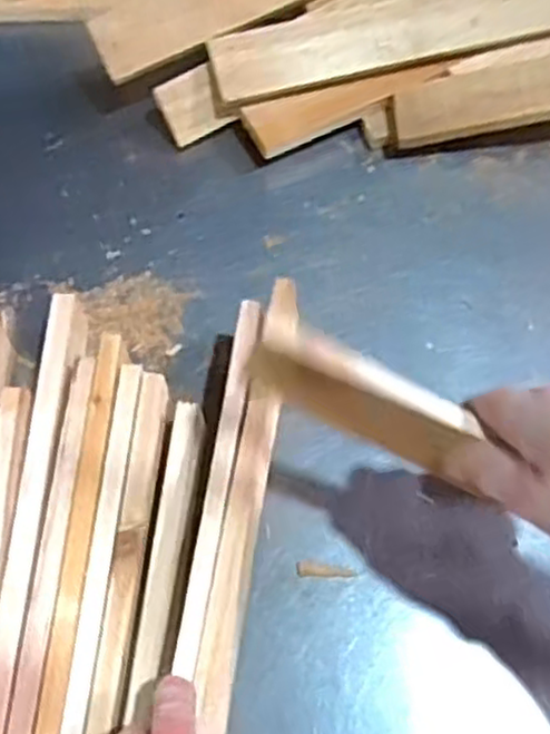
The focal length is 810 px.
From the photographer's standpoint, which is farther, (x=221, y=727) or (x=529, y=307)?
(x=529, y=307)

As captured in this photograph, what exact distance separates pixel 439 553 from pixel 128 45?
0.469 meters

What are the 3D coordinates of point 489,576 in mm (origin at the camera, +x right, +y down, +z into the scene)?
(153, 149, 561)

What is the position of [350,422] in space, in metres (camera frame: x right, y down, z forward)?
(0.041, 0.031, 0.435)

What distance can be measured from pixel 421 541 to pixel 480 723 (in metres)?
0.130

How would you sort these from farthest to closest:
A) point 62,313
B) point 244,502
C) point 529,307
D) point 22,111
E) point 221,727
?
point 22,111
point 529,307
point 62,313
point 244,502
point 221,727

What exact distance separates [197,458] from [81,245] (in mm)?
226

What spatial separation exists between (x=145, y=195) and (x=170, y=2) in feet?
0.497

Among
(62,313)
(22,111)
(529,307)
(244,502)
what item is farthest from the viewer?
(22,111)

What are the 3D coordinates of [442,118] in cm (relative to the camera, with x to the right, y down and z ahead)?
(14.0, -20.4, 70.4)

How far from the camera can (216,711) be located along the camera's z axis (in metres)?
0.457

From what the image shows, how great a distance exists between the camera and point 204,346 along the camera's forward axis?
0.638 m

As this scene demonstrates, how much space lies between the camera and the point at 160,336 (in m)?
0.645

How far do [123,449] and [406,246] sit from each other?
11.69 inches

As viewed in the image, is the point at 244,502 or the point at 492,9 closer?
the point at 244,502

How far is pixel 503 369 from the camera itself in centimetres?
63.6

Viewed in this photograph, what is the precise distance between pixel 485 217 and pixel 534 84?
0.379ft

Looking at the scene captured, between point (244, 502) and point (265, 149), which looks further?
point (265, 149)

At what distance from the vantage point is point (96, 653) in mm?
490

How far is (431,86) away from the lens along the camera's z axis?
0.707 meters

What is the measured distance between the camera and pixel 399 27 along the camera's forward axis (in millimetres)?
706

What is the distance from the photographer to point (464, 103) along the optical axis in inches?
27.78

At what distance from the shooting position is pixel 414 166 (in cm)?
71.8
